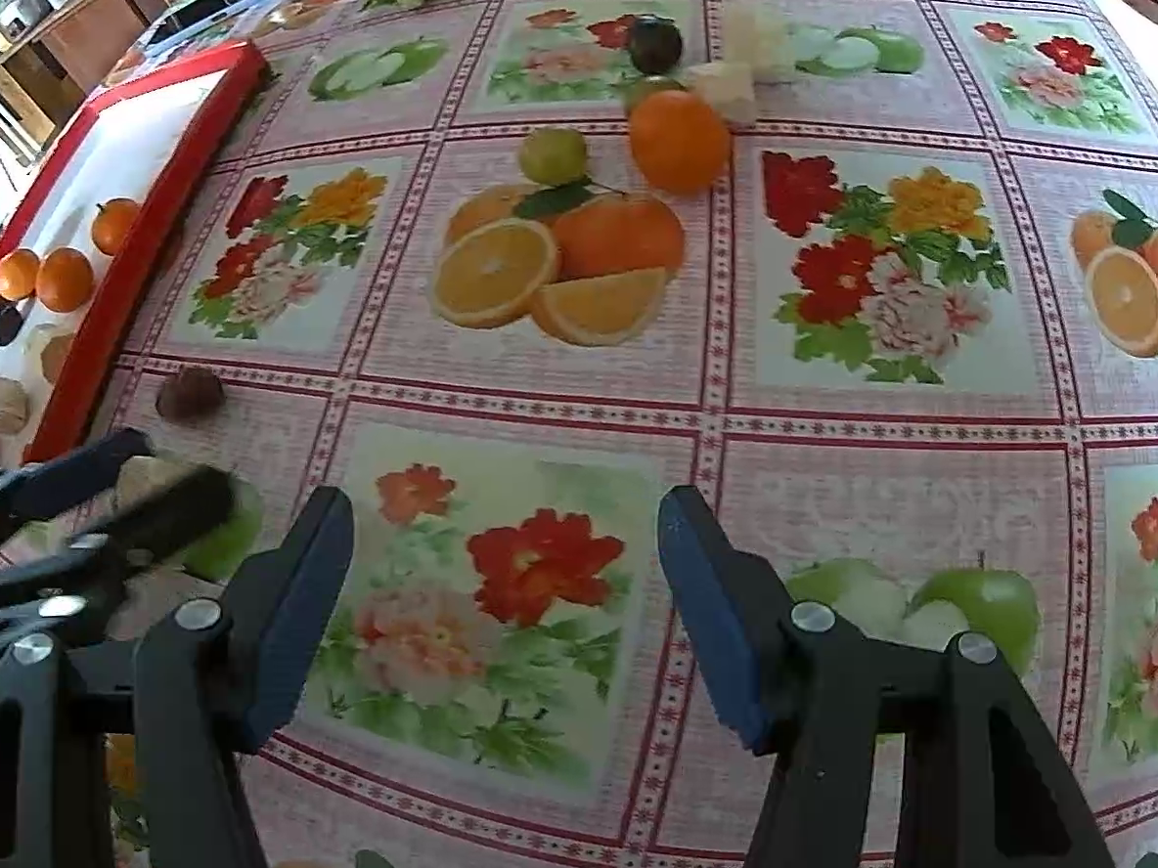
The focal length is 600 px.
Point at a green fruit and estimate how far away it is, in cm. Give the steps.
Pixel: (550, 154)
Edge pixels: (517, 156), (587, 156)
Size in pixels = 587 - 517 = 70 px
Physical size ~ 2.6 cm
Distance from the camera = focal length * physical size / size in pixels = 600 * 2.6 / 70 = 22.3 cm
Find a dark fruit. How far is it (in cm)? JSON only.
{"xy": [192, 393], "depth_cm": 20.7}
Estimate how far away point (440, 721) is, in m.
0.14
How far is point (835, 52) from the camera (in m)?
0.22
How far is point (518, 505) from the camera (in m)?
0.17
